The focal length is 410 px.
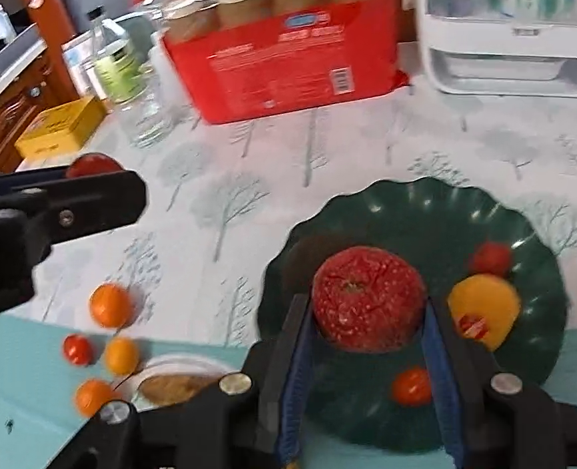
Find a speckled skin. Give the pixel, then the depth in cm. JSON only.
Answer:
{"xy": [368, 298], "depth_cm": 10.7}

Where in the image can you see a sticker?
(473, 326)

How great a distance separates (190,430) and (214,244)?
1.164 ft

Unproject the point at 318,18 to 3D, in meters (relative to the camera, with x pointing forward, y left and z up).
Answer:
(0.413, -0.026, 0.241)

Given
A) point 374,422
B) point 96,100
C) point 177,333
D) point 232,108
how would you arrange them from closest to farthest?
point 374,422
point 177,333
point 232,108
point 96,100

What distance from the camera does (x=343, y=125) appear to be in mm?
488

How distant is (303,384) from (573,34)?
1.531 feet

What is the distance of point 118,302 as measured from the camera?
0.37 m

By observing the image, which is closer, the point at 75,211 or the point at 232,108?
the point at 75,211

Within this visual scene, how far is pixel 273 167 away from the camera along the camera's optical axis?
0.47 meters

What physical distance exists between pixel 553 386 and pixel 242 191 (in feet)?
1.20

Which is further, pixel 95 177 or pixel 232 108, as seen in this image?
pixel 232 108

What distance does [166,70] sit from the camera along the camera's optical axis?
1.895 feet

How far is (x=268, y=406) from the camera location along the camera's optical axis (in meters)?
0.08

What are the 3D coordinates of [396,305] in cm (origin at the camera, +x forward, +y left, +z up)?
(10.6, -2.9, -2.0)

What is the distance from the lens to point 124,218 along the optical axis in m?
0.13

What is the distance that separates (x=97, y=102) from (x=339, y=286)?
0.73m

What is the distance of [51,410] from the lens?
344mm

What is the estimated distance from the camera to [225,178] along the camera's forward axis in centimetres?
48.2
